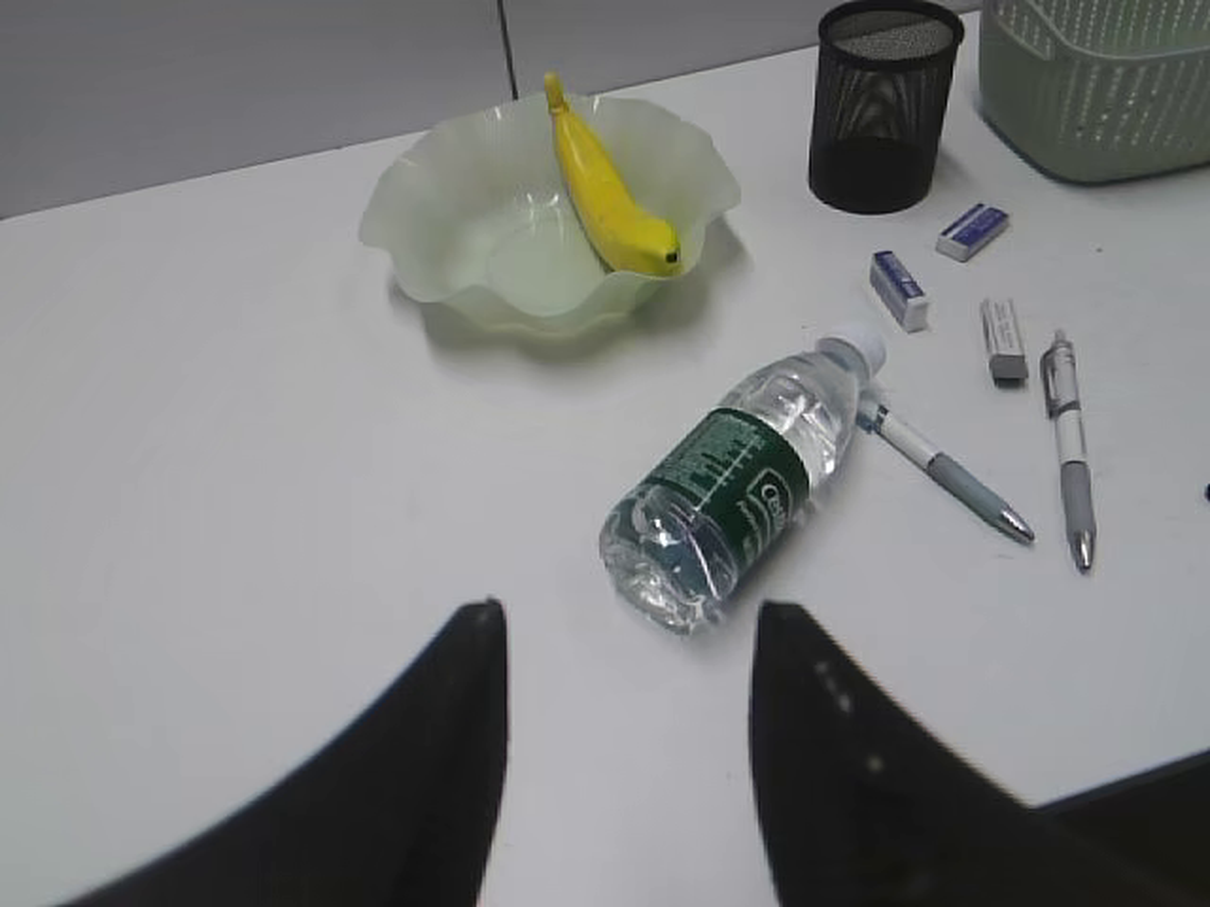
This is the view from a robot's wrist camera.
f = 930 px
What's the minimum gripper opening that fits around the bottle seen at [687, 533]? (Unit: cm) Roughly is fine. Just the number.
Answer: 6
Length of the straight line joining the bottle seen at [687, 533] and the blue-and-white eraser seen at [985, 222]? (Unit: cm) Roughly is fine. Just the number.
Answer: 31
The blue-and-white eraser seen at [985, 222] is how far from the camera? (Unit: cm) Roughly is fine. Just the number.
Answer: 55
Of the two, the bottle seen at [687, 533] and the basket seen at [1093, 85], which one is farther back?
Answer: basket
